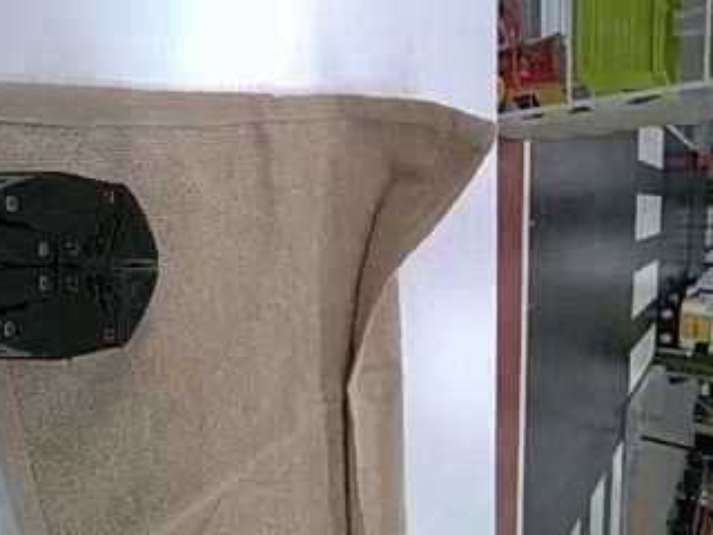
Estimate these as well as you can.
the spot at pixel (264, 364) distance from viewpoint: 11.8 in
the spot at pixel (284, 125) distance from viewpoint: 11.8 in
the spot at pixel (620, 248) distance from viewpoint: 208.0 in
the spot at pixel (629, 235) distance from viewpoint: 223.1 in
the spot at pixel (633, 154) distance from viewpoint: 223.1 in
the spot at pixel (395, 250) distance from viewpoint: 14.4 in
